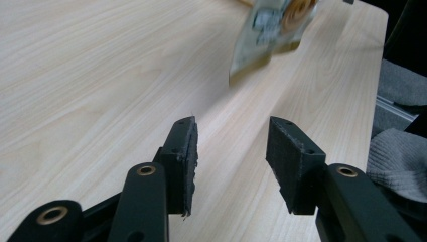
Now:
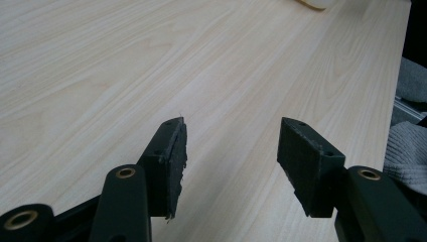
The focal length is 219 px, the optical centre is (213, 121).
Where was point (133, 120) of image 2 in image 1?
[126, 144]
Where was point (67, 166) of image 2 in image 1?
[65, 192]
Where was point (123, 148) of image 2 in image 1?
[117, 172]
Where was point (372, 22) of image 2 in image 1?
[351, 37]
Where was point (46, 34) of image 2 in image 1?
[44, 67]
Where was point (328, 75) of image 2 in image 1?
[311, 90]
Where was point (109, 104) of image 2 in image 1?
[103, 130]
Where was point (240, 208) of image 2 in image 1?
[229, 223]
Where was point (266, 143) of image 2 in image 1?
[253, 159]
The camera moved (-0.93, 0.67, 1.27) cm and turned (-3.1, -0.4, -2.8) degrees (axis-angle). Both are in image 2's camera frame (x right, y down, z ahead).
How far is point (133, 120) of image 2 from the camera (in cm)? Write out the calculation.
Match in image 1: (126, 144)
Lens distortion: small
Corrected for the turn = (126, 144) rotated by (3.1, 0.4, 2.8) degrees = (127, 128)
Disparity in y = 128 - 120 = 8 px, too small to triangulate
Depth ≈ 17.7 cm
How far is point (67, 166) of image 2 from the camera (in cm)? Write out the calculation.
Match in image 1: (65, 192)
Lens distortion: small
Corrected for the turn = (65, 192) rotated by (3.1, 0.4, 2.8) degrees = (66, 172)
Disparity in y = 172 - 166 = 6 px, too small to triangulate
Depth ≈ 14.9 cm
